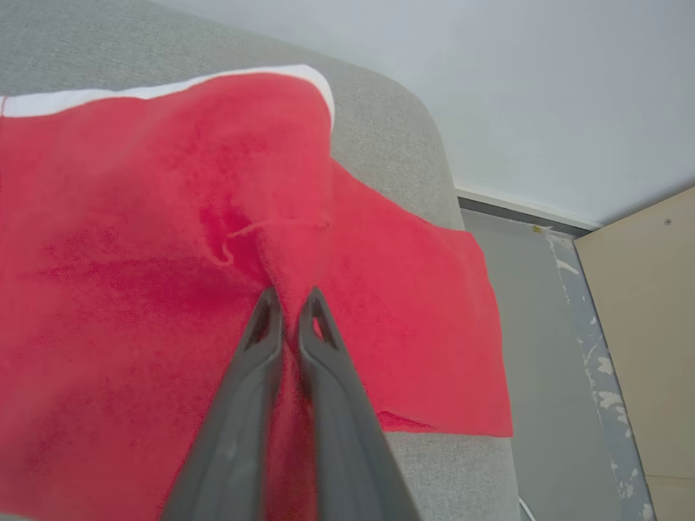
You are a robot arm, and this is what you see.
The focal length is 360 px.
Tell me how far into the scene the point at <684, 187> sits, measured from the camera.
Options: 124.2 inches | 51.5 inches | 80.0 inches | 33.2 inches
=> 33.2 inches
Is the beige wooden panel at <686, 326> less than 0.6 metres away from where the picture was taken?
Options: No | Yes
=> No
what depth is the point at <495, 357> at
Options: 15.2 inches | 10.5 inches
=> 10.5 inches
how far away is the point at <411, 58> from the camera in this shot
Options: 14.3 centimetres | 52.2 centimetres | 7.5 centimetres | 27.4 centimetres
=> 52.2 centimetres
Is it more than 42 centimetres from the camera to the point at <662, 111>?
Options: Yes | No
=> Yes
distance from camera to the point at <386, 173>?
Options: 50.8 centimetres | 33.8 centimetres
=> 33.8 centimetres
